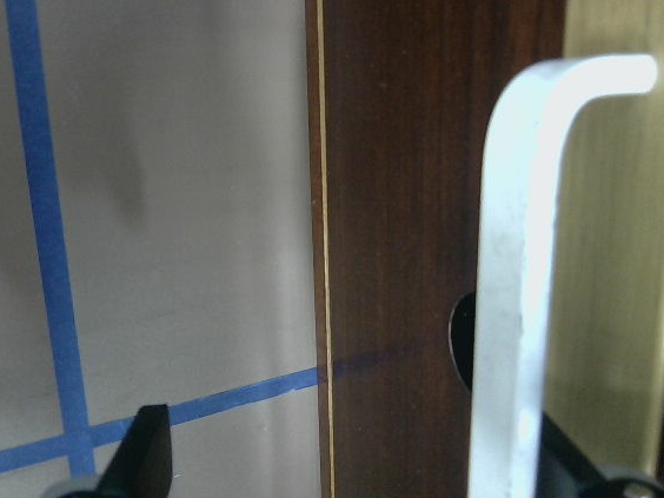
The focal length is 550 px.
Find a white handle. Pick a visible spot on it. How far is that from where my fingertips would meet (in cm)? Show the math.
Where the fingertips would meet: at (332, 413), depth ≈ 16.0 cm
White handle: at (537, 108), depth ≈ 9.8 cm
Ahead = object depth − fingertip depth = 9.8 − 16.0 = -6.2 cm
Right of the fingertips ≈ 3.2 cm
Down from the fingertips ≈ -7.7 cm
Total distance = √(ahead² + right² + down²) = √((-6.2)² + 3.2² + (-7.7)²) = 10.4 cm
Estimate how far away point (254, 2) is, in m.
0.230
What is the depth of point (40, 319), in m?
0.216
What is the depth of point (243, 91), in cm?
23.5
